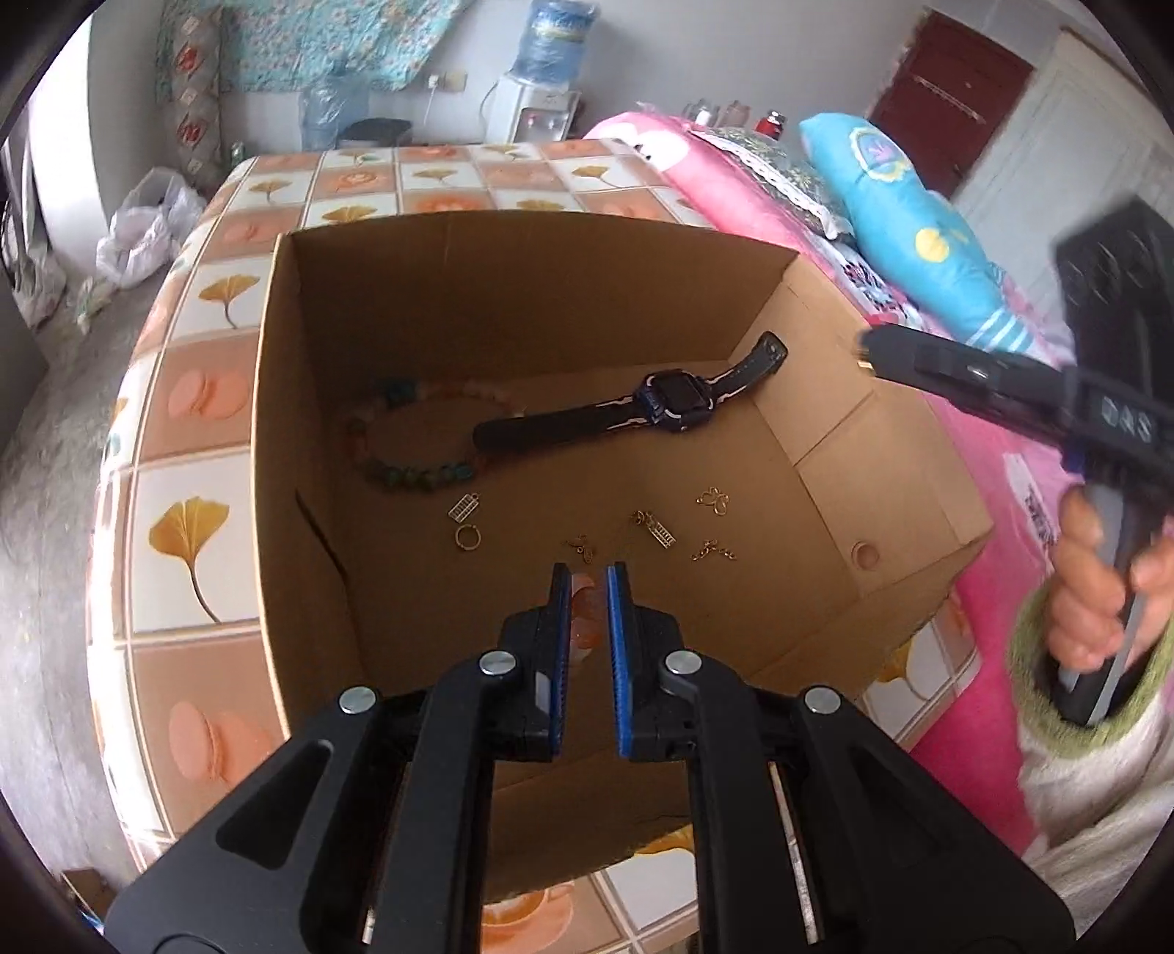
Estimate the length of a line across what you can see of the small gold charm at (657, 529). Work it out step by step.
Actual size ≈ 2.8 cm
Endpoints: (635, 511), (673, 543)
Apparent size = sqrt((673 - 635)^2 + (543 - 511)^2) = 50 px
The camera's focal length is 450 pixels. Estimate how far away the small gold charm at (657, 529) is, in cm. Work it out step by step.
Distance = focal length * actual size / apparent size = 450 * 2.8 / 50 = 25.2 cm
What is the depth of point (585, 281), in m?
0.226
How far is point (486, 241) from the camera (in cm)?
18.5
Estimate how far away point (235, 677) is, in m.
0.136
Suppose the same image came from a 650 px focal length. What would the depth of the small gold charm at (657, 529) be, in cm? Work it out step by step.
Distance = focal length * actual size / apparent size = 650 * 2.8 / 50 = 36.4 cm
